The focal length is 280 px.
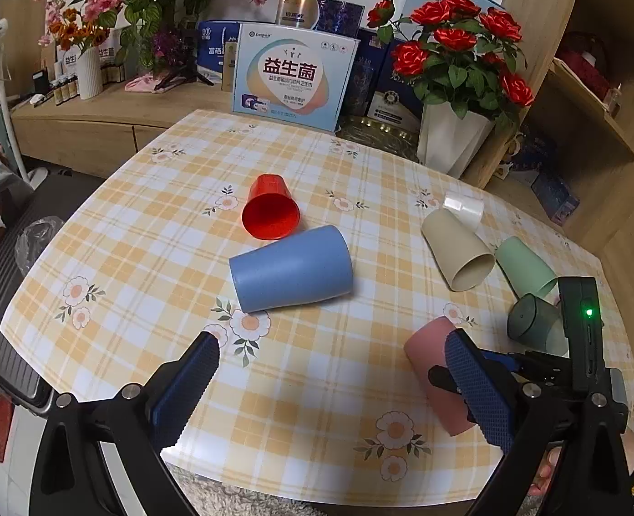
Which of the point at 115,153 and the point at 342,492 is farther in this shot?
the point at 115,153

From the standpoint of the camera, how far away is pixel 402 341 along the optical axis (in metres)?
0.279

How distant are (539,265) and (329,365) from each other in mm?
335

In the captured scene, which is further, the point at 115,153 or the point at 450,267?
the point at 115,153

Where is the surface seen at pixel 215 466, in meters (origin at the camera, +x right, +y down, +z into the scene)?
(-0.084, 0.168, 0.170)

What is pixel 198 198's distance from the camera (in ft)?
1.167

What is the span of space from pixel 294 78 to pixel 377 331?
1.833ft

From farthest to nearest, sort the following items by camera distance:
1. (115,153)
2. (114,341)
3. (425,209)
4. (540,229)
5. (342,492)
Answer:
(115,153) → (540,229) → (425,209) → (114,341) → (342,492)

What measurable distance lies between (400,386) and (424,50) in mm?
524

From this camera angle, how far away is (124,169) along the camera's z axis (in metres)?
0.368

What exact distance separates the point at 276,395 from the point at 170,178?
0.338 metres

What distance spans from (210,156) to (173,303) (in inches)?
10.86

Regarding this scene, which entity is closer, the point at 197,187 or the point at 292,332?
the point at 292,332

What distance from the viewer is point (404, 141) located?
26.91 inches

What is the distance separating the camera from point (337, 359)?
25.5 cm

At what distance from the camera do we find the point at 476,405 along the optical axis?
0.075 metres

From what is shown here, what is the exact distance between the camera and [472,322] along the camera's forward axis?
0.311 metres

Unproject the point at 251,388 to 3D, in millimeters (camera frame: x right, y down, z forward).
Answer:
(-58, 113, 222)

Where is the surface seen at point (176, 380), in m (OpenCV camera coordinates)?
(-0.047, 0.040, 0.078)

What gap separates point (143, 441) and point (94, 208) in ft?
1.288

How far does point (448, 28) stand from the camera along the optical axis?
307 mm

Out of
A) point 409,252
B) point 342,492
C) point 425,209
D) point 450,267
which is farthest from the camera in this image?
point 425,209

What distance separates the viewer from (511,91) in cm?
33.0
